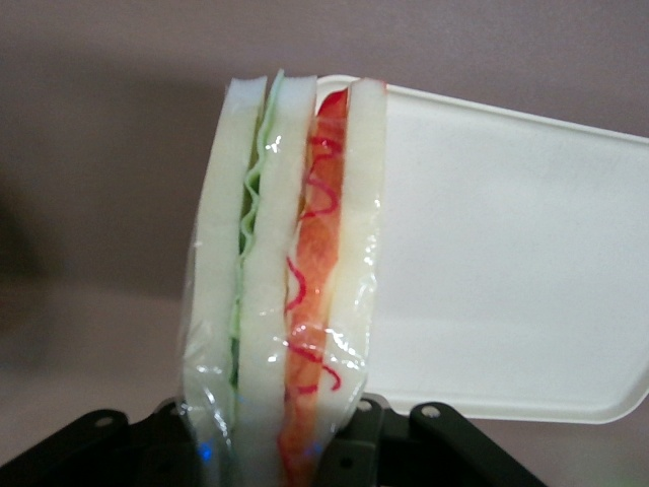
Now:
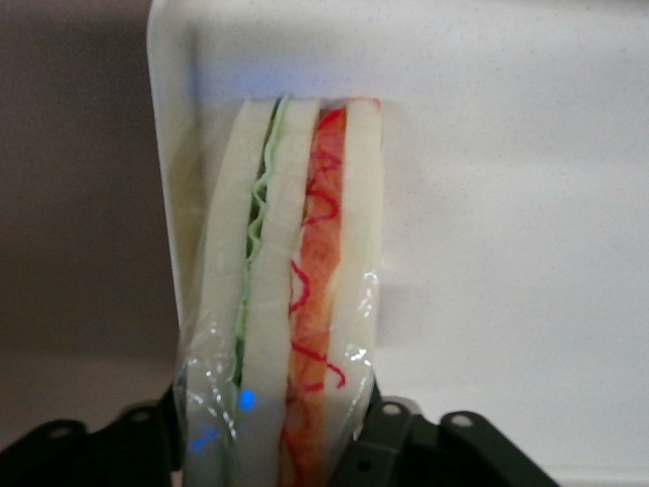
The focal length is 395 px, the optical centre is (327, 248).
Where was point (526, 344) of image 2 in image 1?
[464, 304]
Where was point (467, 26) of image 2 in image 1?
[437, 125]
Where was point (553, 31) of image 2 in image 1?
[478, 131]
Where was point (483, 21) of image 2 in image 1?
[444, 123]
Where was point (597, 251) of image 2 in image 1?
[504, 247]
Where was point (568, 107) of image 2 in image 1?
[486, 167]
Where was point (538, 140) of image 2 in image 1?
[471, 183]
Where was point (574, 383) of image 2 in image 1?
[493, 333]
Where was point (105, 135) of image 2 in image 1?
hidden
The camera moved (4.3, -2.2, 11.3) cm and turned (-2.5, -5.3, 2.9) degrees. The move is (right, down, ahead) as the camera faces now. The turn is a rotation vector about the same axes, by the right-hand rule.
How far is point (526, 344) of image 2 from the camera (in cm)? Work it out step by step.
Same point in image 1: (464, 304)
Lens distortion: small
Corrected for the turn = (464, 304) rotated by (2.5, 5.3, -2.9) degrees = (508, 280)
Shift in y = 280 - 344 = -64 px
Pixels from centre = 280 - 248 = 32 px
Depth = (focal length * move down - pixels from centre * move ahead) / shift = (395 * (-2.2) - 32 * 11.3) / (-64) = (-869 - 361.6) / (-64) = -1230.6 / (-64) = 19.2 cm
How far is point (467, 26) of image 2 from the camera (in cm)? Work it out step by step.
Same point in image 1: (437, 125)
Lens distortion: small
Corrected for the turn = (437, 125) rotated by (2.5, 5.3, -2.9) degrees = (472, 95)
Shift in y = 95 - 26 = 69 px
Pixels from centre = 95 - 248 = -153 px
Depth = (focal length * move down - pixels from centre * move ahead) / shift = (395 * (-2.2) - (-153) * 11.3) / 69 = (-869 - (-1728.9)) / 69 = 859.9 / 69 = 12.5 cm
